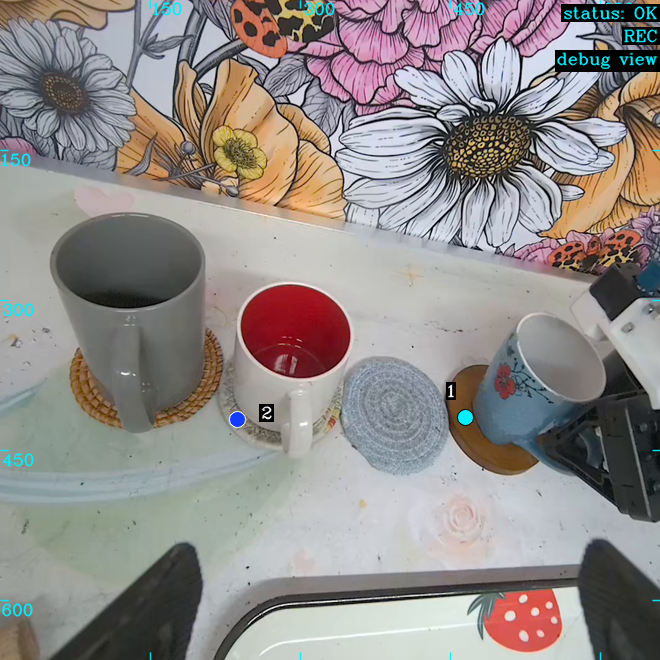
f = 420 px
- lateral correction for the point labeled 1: right
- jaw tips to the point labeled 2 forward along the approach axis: 20.8cm
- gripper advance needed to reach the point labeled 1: 26.2cm
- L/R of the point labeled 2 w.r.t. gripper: left
